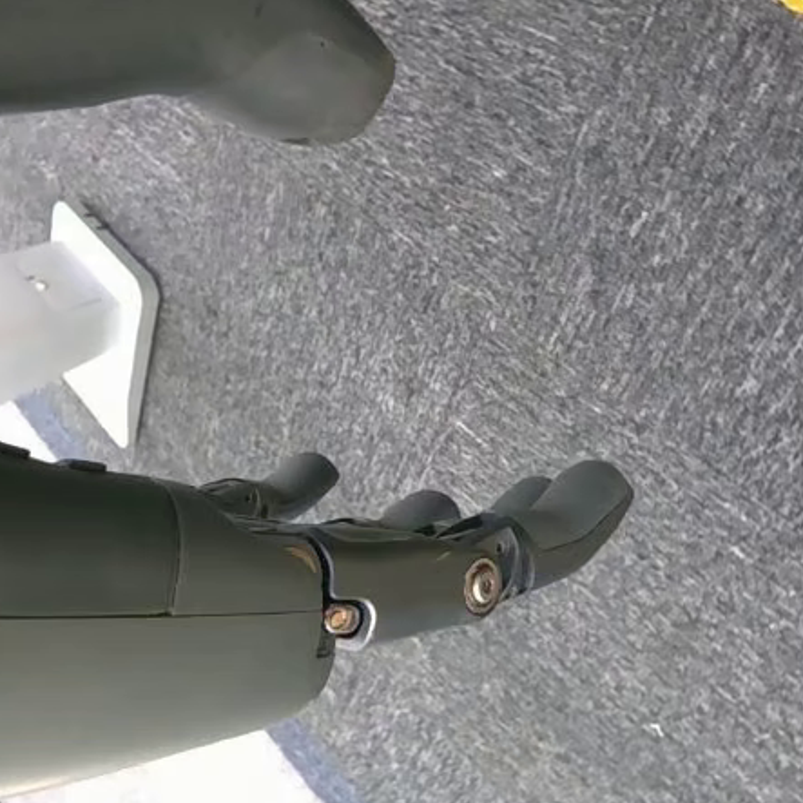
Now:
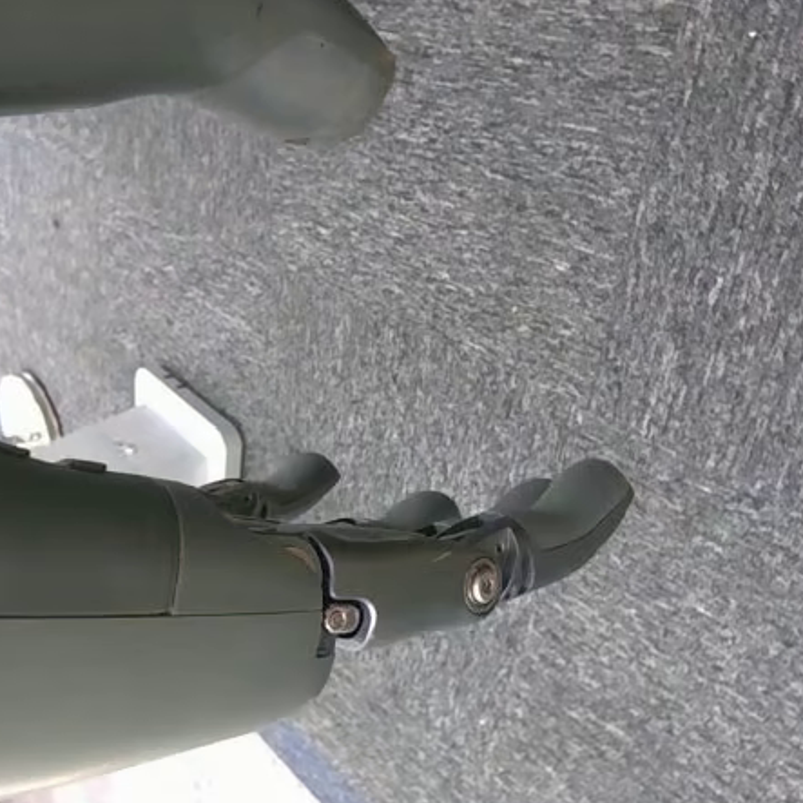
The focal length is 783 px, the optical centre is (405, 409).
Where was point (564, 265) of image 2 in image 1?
[501, 172]
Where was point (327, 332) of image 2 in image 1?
[258, 197]
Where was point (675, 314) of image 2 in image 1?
[597, 240]
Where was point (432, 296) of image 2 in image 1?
[369, 179]
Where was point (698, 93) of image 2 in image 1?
[659, 22]
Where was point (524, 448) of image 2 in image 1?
[436, 345]
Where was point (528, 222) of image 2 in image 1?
[474, 121]
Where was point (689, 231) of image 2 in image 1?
[625, 160]
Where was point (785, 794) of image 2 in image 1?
[615, 682]
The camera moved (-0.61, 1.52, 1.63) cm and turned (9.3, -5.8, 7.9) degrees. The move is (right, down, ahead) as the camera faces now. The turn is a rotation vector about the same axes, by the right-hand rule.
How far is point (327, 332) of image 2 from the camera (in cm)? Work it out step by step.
In image 1: (258, 197)
Lens distortion: small
Without the rotation = (258, 197) rotated by (-9.3, 5.8, -7.9) degrees = (324, 346)
Disparity in y = 346 - 332 = 14 px
Pixels from centre = 346 - 409 = -63 px
Depth = (focal length * move down - pixels from centre * move ahead) / disparity = (783 * 1.52 - (-63) * 1.63) / 14 = (1190.16 - (-102.69)) / 14 = 1292.85 / 14 = 92.3 cm
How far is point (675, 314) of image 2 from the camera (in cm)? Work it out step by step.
In image 1: (597, 240)
Lens distortion: small
Without the rotation = (597, 240) rotated by (-9.3, 5.8, -7.9) degrees = (661, 336)
Disparity in y = 336 - 314 = 22 px
Pixels from centre = 336 - 409 = -73 px
Depth = (focal length * move down - pixels from centre * move ahead) / disparity = (783 * 1.52 - (-73) * 1.63) / 22 = (1190.16 - (-118.99)) / 22 = 1309.15 / 22 = 59.5 cm
